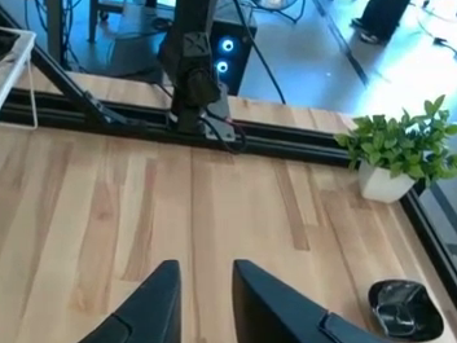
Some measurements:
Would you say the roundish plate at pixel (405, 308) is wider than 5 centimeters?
yes
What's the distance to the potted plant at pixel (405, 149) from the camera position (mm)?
It's about 588 millimeters away.
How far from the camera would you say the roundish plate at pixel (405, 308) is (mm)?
It's 515 millimeters away.
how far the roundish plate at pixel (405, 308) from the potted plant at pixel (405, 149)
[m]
They're about 0.223 meters apart.
